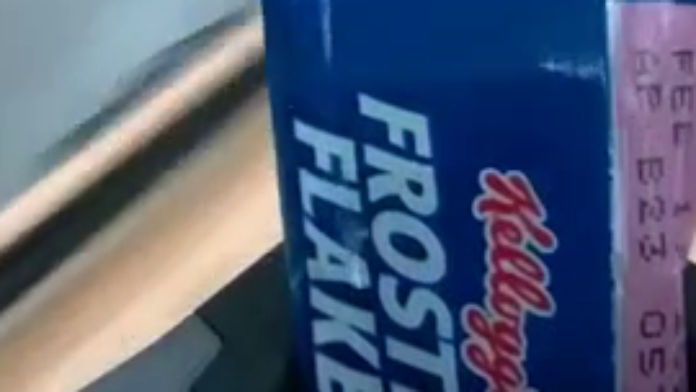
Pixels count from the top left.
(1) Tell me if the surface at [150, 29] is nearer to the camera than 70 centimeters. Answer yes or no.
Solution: no
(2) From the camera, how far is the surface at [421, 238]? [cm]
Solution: 6.6
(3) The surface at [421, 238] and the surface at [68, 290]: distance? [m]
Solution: 0.401
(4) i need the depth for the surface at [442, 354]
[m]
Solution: 0.068
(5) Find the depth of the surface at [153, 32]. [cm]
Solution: 146.3
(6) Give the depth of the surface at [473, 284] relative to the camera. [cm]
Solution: 6.6
